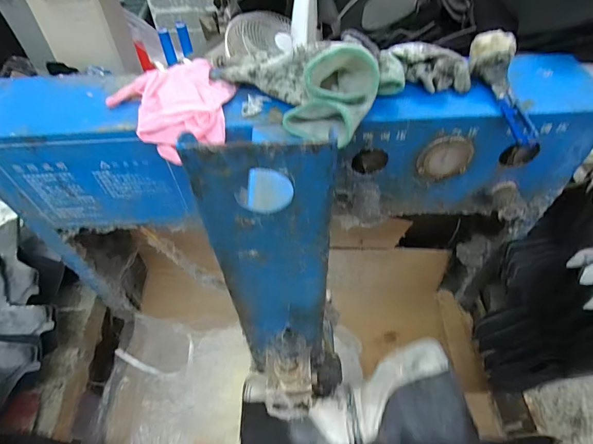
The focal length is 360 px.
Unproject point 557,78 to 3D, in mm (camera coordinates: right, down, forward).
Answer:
(282, -155, 389)

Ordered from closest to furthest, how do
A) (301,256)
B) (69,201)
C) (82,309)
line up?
1. (301,256)
2. (69,201)
3. (82,309)

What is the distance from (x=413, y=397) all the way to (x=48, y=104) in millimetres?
501

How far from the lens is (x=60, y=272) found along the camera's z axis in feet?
1.827

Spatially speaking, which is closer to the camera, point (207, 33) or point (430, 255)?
point (430, 255)

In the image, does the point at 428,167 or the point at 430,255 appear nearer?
the point at 428,167

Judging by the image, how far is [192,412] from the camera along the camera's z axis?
1.976 ft

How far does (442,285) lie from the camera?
71.1 cm

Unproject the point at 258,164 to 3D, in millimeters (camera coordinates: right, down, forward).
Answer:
(-15, -22, 138)

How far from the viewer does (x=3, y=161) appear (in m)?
0.380

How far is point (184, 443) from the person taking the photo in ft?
1.893

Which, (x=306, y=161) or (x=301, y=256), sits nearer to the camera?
(x=306, y=161)

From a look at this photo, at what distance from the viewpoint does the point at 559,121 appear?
36.2 cm

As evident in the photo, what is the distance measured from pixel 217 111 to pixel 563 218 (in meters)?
0.525

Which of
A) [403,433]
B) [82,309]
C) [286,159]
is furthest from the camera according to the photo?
[82,309]

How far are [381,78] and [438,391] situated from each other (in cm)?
32.1

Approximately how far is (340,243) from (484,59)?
34.2 centimetres

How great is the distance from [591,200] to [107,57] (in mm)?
1018

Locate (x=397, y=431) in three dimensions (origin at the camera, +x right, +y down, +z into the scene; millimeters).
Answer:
(105, 217, 373)

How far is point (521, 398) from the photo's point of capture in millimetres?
548

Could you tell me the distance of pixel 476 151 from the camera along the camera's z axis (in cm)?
38.8

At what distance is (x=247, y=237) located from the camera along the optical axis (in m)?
0.173

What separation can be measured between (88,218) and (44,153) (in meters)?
0.108
